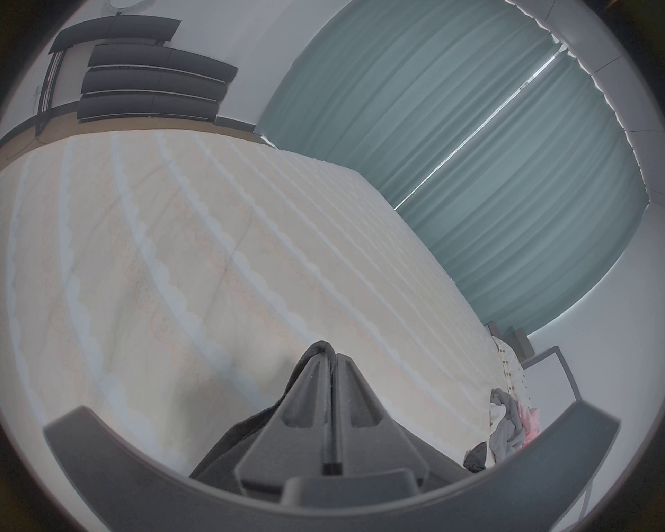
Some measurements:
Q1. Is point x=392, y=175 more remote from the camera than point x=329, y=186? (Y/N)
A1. Y.

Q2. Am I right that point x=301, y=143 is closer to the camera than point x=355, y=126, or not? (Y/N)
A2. N.

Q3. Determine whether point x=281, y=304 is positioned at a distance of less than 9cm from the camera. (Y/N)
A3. N.

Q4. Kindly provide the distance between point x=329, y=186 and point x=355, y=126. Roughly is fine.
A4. The straight-line distance between point x=329, y=186 and point x=355, y=126 is 110cm.

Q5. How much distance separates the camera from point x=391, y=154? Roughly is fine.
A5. The photo places point x=391, y=154 at a depth of 114cm.

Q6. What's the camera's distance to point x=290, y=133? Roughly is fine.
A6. The camera is separated from point x=290, y=133 by 141cm.

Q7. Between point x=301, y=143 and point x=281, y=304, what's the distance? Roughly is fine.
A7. The actual distance between point x=301, y=143 and point x=281, y=304 is close to 169cm.

